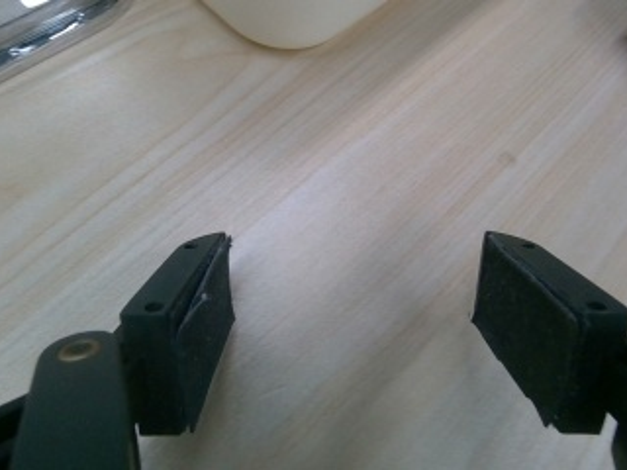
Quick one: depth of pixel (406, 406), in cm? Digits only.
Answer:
10.9
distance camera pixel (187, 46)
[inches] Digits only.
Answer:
5.6
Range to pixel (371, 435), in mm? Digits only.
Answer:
106
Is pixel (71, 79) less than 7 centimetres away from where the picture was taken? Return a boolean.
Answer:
false
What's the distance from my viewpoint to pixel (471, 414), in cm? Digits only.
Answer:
11.0
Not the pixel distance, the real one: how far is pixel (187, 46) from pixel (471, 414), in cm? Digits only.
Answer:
14.2
